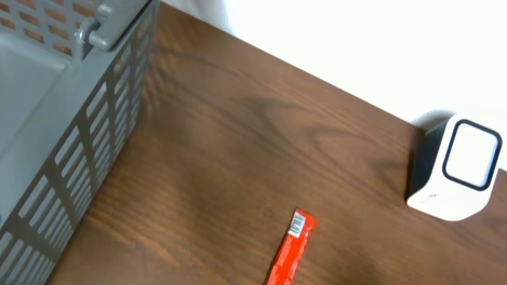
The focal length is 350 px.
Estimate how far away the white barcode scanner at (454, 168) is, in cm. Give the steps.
Physical span ≈ 13.8 cm
Opposite edges: (438, 217), (471, 120)
Span in the image = sqrt((471 - 438)^2 + (217 - 120)^2) = 102 px
Depth = focal length * physical span / span in the image = 350 * 13.8 / 102 = 47.4 cm
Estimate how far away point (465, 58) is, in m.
0.434
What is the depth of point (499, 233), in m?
0.520
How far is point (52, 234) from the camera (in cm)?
27.4
